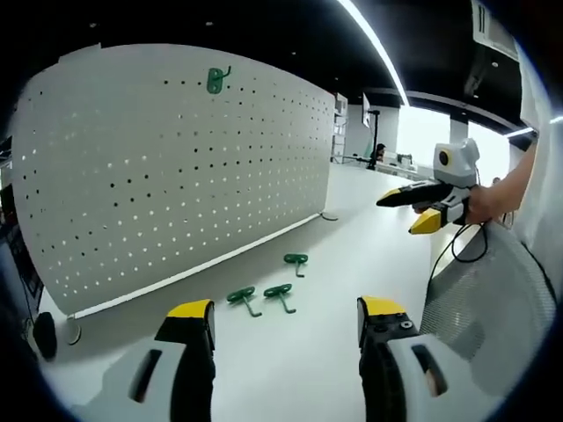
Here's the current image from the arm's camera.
Operator: what is the distance from camera to the point at (300, 170) minus the distance to the point at (284, 277)
(Unit: millimeters) Roughly is fine. Just the number.
Robot: 127
Operator: How far into the scene is the point at (174, 156), counting from the camera in millimeters? Roughly is fine. Just the number.
Robot: 216
Operator: Which of the point at (427, 107) and the point at (247, 231) is at the front, depth-wise?
Robot: point at (247, 231)
